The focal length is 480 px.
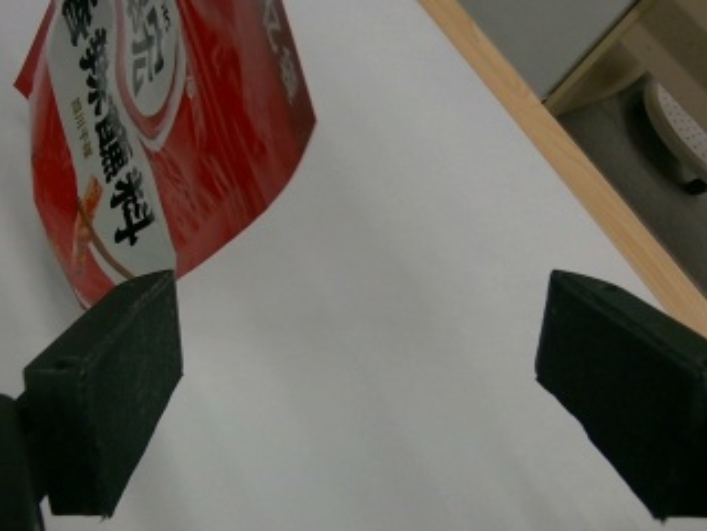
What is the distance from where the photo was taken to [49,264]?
9.23 inches

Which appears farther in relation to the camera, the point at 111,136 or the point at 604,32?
the point at 604,32

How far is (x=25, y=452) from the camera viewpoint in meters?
0.053

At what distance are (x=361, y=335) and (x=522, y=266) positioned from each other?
14.8 cm

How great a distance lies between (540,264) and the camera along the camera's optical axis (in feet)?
1.216

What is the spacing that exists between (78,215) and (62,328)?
65mm

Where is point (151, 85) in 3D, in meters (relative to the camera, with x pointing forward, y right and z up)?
(0.159, -0.069, 0.062)

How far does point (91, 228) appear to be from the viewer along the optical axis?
0.190 m

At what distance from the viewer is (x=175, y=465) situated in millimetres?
217

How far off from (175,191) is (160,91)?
33mm

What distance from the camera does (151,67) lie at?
15.7cm

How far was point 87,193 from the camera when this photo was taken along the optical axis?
0.189 meters

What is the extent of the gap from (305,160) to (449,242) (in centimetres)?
11.6

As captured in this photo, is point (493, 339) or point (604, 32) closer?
point (493, 339)

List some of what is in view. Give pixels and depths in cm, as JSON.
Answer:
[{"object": "pouch", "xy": [160, 122], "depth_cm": 16.0}]

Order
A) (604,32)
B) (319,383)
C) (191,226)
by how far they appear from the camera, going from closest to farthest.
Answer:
1. (191,226)
2. (319,383)
3. (604,32)

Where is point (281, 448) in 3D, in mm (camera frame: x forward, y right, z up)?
(239, -37, -92)

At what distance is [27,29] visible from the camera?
0.290 meters
